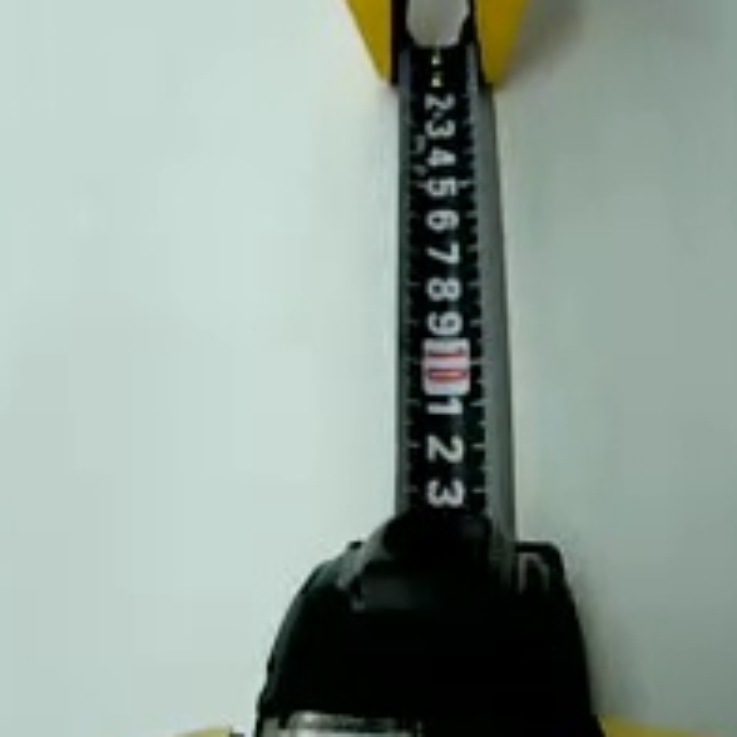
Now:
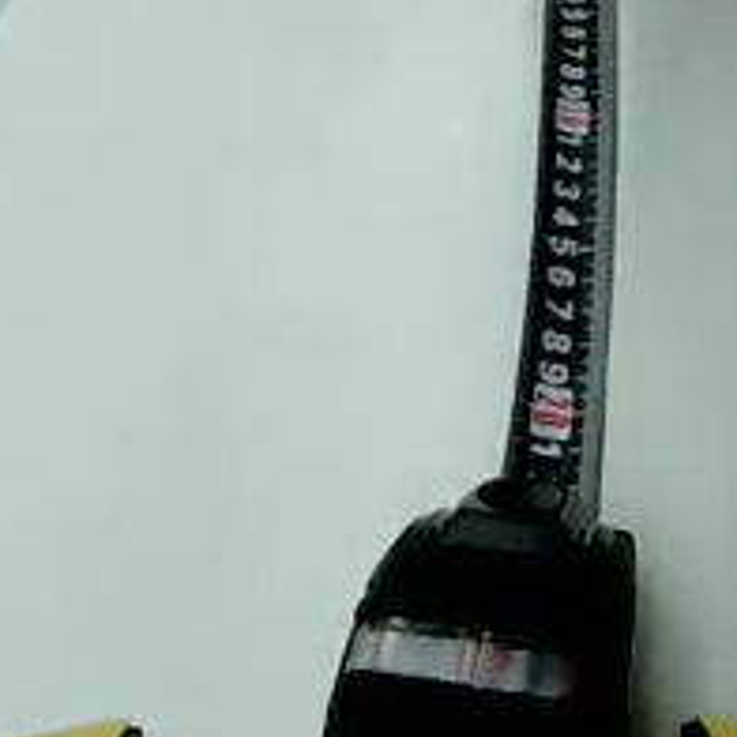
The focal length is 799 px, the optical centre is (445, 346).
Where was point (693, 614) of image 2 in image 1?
[631, 646]
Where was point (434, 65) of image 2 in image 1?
[301, 58]
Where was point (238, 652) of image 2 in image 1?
[143, 727]
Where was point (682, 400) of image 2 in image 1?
[597, 416]
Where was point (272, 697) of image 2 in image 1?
out of view
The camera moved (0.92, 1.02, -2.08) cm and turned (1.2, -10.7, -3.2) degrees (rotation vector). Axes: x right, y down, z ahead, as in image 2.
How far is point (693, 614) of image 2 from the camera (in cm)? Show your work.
Match in image 1: (631, 646)
Lens distortion: too large to triangulate
Depth by eye: about 17.9 cm
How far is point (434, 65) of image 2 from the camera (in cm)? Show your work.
Match in image 1: (301, 58)
Lens distortion: too large to triangulate
Depth by eye: about 28.0 cm
